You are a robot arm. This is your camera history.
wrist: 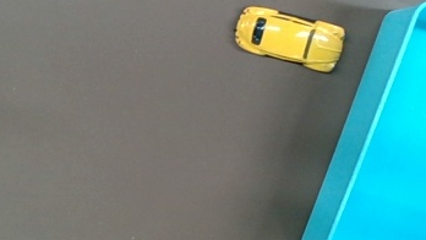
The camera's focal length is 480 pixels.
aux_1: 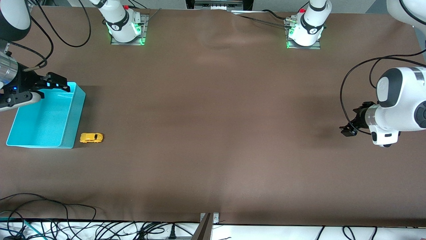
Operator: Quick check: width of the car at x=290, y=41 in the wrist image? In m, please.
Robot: 0.044 m.
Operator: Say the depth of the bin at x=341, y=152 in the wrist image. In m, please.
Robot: 0.466 m.
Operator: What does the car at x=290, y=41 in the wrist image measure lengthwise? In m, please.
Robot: 0.109 m.
